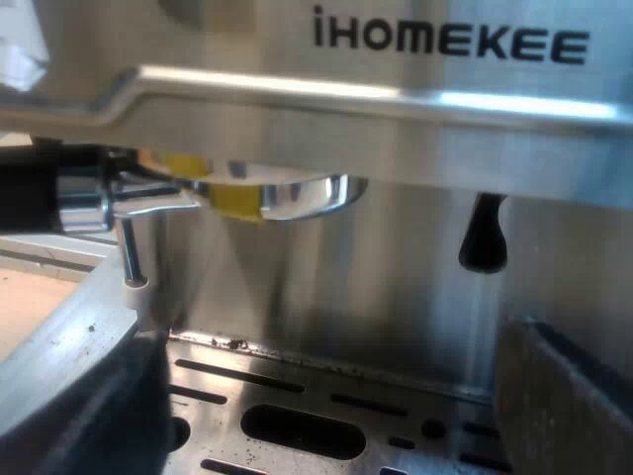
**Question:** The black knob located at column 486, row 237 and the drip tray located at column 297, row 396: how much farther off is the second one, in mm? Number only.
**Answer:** 123

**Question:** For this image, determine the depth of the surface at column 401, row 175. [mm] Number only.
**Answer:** 110

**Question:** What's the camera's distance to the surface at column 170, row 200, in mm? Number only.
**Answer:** 195

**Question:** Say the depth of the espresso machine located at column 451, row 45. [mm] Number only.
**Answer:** 96

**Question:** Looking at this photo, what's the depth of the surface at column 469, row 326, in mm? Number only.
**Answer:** 270

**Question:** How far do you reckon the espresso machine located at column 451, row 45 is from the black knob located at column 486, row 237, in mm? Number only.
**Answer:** 76

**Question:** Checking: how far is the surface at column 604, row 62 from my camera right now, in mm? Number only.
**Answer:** 93

